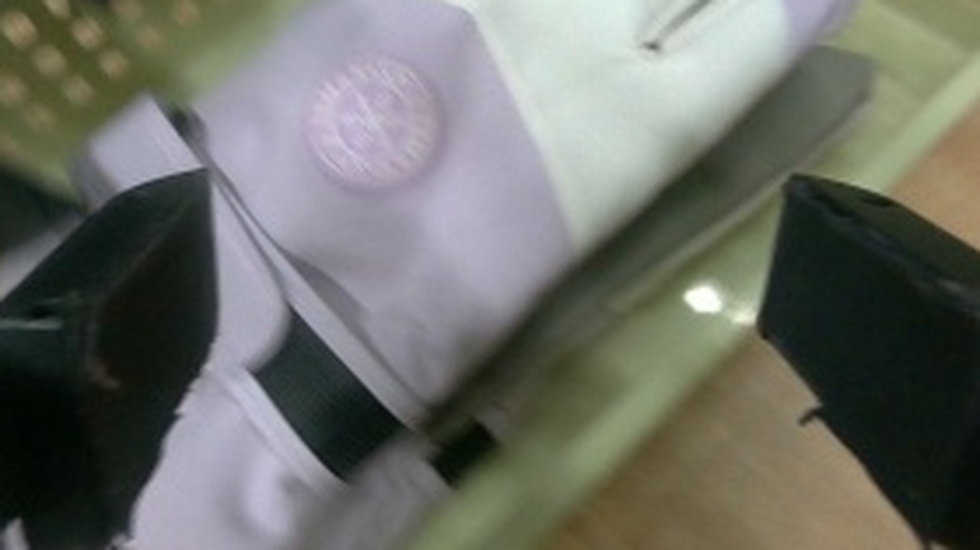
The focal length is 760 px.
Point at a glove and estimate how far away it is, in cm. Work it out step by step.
Position in the image: (533, 54)
Opposite edges: (273, 39), (537, 295)
Span in the image = sqrt((537 - 273)**2 + (295 - 39)**2) = 368 px
True span ~ 8.5 cm
Depth = focal length * true span / span in the image = 760 * 8.5 / 368 = 17.6 cm
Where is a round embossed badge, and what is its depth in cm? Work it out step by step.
Position in the image: (372, 113)
Opposite edges: (309, 122), (439, 122)
Span in the image = 439 - 309 = 130 px
True span ~ 2.8 cm
Depth = focal length * true span / span in the image = 760 * 2.8 / 130 = 16.4 cm
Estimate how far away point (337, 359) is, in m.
0.151
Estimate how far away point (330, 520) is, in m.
0.151
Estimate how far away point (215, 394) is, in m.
0.150
